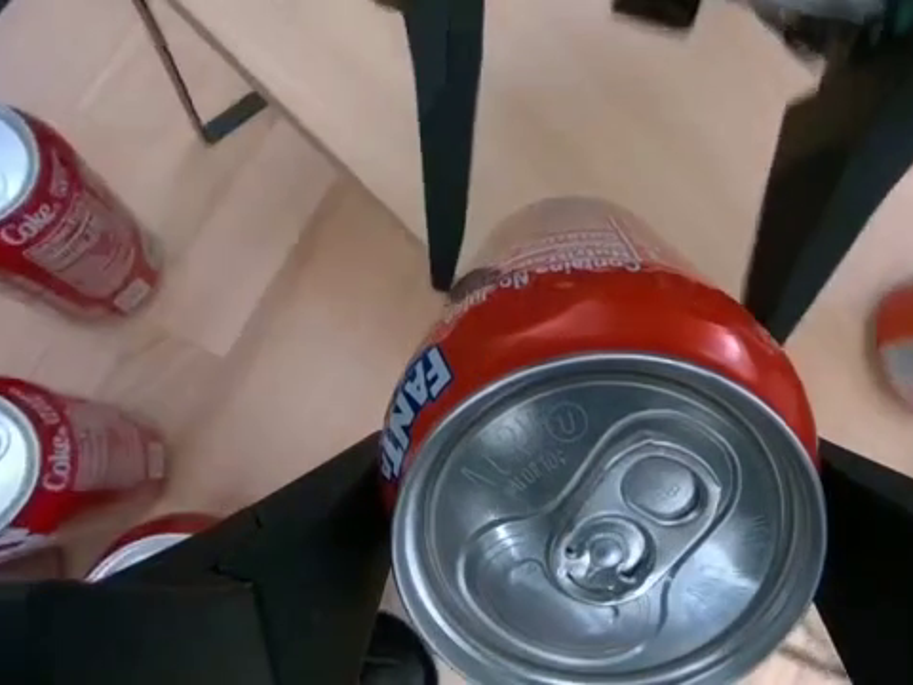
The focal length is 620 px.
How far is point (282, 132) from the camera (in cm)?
37.1
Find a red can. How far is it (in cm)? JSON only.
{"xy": [37, 229], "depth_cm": 21.6}
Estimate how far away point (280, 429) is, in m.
0.338
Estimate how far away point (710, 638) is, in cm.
7.8
